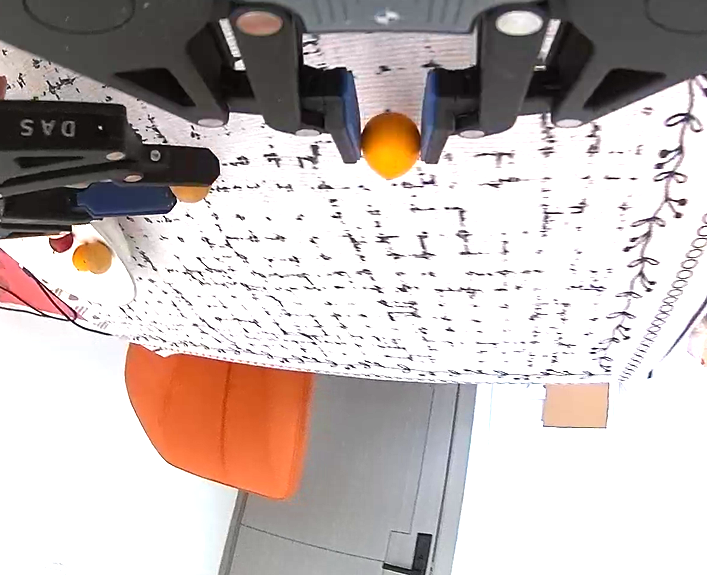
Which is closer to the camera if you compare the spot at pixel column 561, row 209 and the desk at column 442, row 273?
the spot at pixel column 561, row 209
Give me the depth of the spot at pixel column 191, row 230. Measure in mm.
296mm
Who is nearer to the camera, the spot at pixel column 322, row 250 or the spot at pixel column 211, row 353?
the spot at pixel column 322, row 250
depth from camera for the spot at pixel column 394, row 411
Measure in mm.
1666mm
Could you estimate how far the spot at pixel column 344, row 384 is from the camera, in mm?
1786mm
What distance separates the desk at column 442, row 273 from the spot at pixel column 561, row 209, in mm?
92mm
